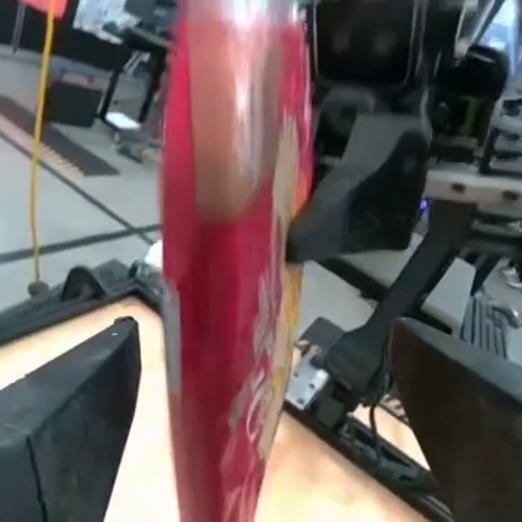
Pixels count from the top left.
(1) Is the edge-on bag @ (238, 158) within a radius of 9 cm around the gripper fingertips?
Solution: Yes
